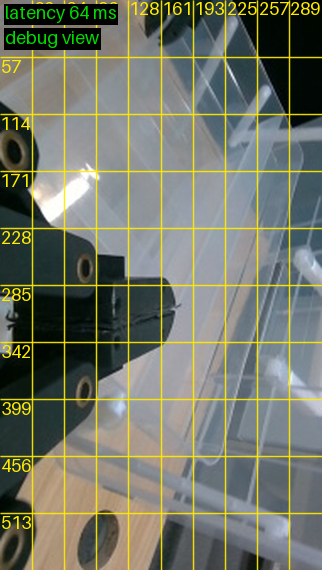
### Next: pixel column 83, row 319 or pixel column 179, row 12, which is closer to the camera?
Pixel column 83, row 319.

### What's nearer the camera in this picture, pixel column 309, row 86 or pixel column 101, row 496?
Looks like pixel column 101, row 496.

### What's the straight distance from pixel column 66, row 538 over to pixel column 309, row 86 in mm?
Looks like 764 mm.

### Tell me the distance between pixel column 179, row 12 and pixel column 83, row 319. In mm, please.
226 mm or so.

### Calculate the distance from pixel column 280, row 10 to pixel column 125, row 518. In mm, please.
Approximately 756 mm.

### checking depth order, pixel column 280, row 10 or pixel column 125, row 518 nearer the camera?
Pixel column 125, row 518 sits closer.

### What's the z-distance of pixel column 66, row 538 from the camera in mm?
Its depth is about 329 mm.

